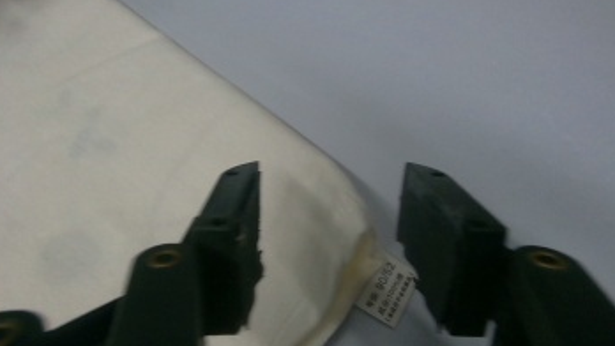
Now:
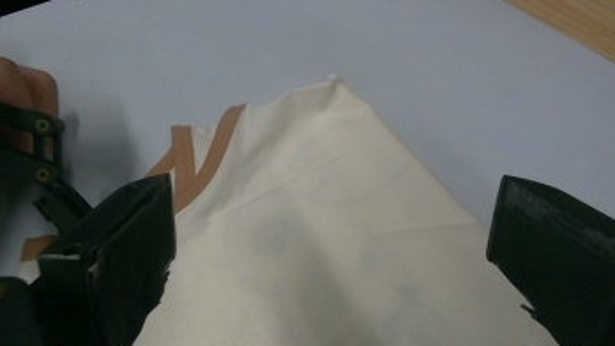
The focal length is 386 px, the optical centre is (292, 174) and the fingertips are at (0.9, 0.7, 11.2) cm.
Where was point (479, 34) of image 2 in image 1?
out of view
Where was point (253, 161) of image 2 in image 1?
out of view
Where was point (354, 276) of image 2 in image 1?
[49, 115]
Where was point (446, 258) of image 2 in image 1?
[131, 74]
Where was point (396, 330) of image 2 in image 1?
[81, 146]
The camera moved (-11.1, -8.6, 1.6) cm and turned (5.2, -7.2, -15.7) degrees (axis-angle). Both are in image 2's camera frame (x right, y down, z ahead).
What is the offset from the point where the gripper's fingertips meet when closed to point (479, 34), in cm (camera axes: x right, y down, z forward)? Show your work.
Match in image 1: out of view, so can't triangulate
Depth ~ 26.9 cm
Right of the camera ~ 13.2 cm
Down from the camera ~ -9.9 cm
From the fingertips = (right, down, depth) - fingertips = (13.2, -9.9, 26.9) - (0.9, 0.7, 11.2) = (12.3, -10.6, 15.7) cm
Would the fingertips close on that exact spot? no
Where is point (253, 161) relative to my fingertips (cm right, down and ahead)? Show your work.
Match in image 1: out of view, so can't triangulate
Depth ~ 22.6 cm
Right of the camera = (x - centre x) * depth / focal length = (253 - 292) * 22.6 / 386 = -2.3 cm
Down from the camera = (y - centre y) * depth / focal length = (161 - 174) * 22.6 / 386 = -0.8 cm
From the fingertips = (right, down, depth) - fingertips = (-2.3, -0.8, 22.6) - (0.9, 0.7, 11.2) = (-3.2, -1.5, 11.4) cm
Would the fingertips close on that exact spot? no
